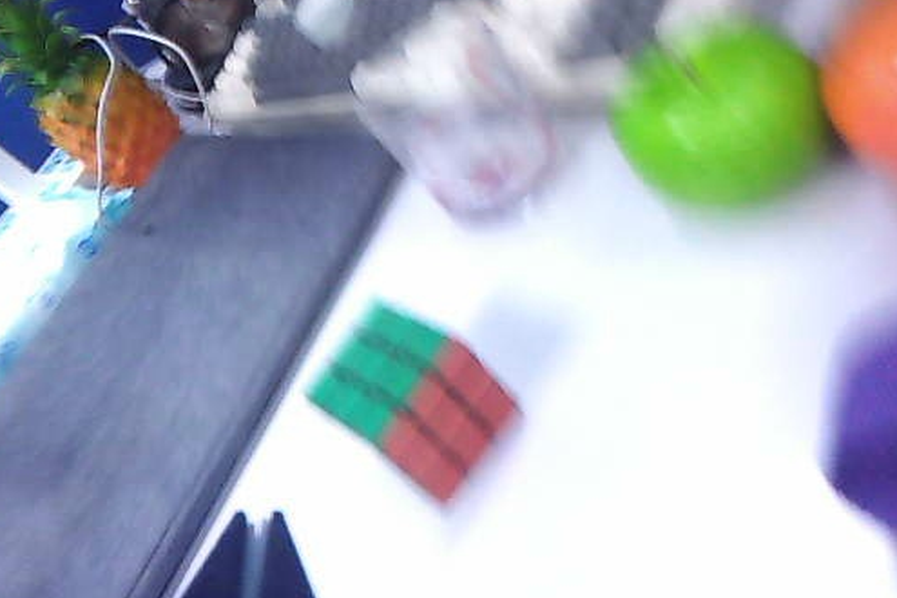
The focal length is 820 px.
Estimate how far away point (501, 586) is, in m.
0.315
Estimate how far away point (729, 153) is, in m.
0.312
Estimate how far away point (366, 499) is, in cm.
38.2
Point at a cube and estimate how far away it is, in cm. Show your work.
Pixel: (414, 399)
Edge pixels: (348, 340), (487, 453)
Span in pixels = sqrt((487 - 348)^2 + (453 - 340)^2) = 179 px
Actual span: about 7.6 cm
Distance = focal length * actual span / span in pixels = 820 * 7.6 / 179 = 34.8 cm
